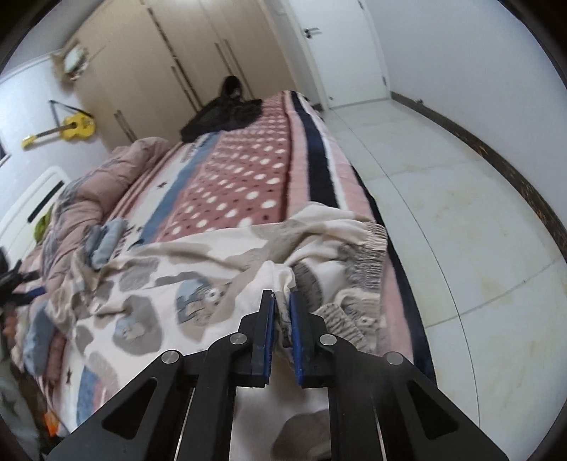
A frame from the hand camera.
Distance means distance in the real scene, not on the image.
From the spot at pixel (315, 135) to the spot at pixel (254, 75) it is 155.1 centimetres.
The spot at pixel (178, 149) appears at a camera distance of 92.1 centimetres.
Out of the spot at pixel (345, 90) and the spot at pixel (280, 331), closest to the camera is the spot at pixel (280, 331).
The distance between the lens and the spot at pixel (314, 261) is 15.9 centimetres.
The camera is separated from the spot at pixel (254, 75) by 142.5 centimetres.
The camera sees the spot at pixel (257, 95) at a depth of 156.1 centimetres.
